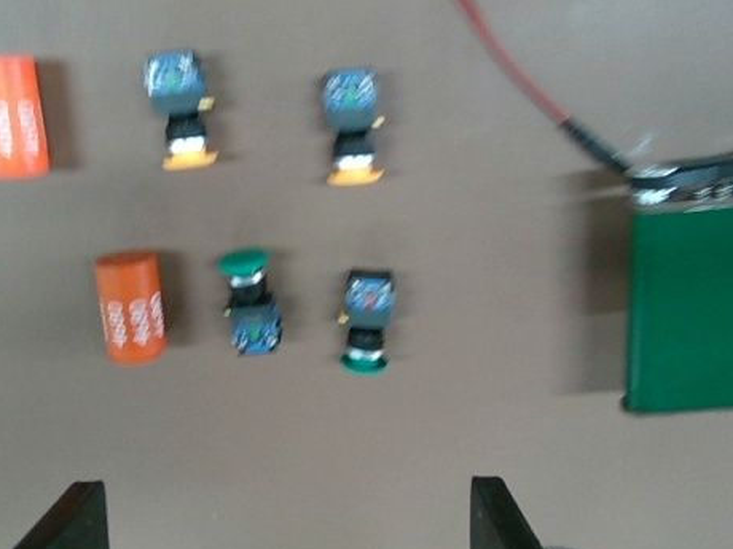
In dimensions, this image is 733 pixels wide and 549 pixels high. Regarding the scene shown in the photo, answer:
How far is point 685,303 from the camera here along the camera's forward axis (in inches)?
16.94

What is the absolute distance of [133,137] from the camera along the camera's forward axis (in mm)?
452

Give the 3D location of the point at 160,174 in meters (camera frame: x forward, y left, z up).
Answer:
(0.461, 0.158, 0.077)

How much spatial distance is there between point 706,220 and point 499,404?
218 mm

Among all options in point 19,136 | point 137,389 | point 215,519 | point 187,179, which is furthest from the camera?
point 215,519

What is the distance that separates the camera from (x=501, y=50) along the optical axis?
439 mm

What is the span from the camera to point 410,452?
1.783ft

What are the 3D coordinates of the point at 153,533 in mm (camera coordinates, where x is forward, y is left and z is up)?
(564, 197, -241)

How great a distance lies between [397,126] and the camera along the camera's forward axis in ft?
1.491

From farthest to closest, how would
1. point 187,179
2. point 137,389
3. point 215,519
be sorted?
point 215,519 > point 137,389 > point 187,179

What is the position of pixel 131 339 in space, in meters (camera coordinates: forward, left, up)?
(0.457, 0.177, -0.049)

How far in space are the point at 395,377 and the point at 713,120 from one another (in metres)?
0.309

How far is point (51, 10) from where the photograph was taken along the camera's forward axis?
1.379 feet

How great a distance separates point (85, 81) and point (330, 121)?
185mm

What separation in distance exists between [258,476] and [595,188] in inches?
14.59

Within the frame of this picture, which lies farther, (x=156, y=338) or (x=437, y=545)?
(x=437, y=545)

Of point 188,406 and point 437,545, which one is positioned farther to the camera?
point 437,545

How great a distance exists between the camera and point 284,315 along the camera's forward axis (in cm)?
50.1

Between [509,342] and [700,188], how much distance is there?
181 mm

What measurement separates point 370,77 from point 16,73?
0.792ft

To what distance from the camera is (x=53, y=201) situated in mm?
465

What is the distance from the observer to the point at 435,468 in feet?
1.803

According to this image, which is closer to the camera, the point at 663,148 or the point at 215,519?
the point at 663,148
